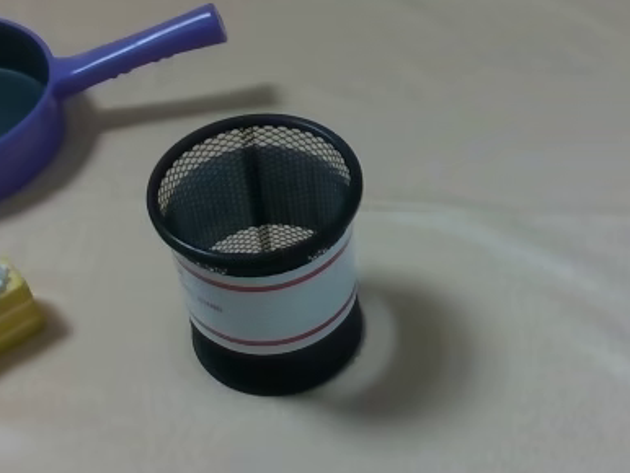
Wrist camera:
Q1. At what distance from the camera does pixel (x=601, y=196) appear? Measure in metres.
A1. 0.531 metres

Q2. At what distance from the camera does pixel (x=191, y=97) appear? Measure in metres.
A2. 0.610 metres

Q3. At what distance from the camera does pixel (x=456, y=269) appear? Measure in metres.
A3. 0.502 metres

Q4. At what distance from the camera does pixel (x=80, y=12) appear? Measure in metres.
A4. 0.677 metres

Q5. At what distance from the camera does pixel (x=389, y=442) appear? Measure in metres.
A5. 0.435 metres

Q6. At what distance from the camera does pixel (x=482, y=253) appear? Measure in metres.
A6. 0.509 metres

